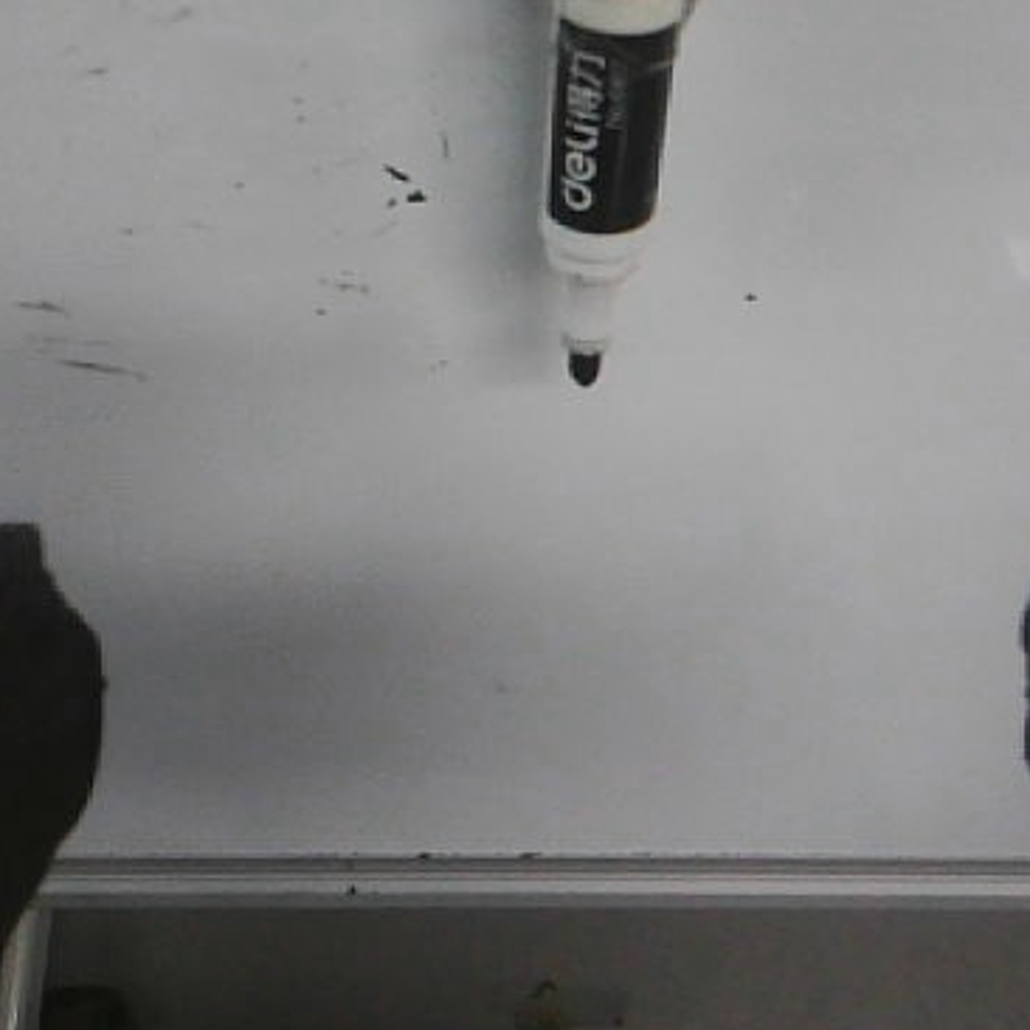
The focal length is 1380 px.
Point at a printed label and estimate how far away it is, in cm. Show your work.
Position in the image: (612, 80)
Endpoints: (554, 124), (663, 133)
Apparent span = sqrt((663 - 554)**2 + (133 - 124)**2) = 109 px
Physical span ~ 1.4 cm
Distance = focal length * physical span / apparent span = 1380 * 1.4 / 109 = 17.7 cm
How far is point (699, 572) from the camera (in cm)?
25.9
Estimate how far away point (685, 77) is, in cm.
19.6
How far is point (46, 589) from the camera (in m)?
0.101
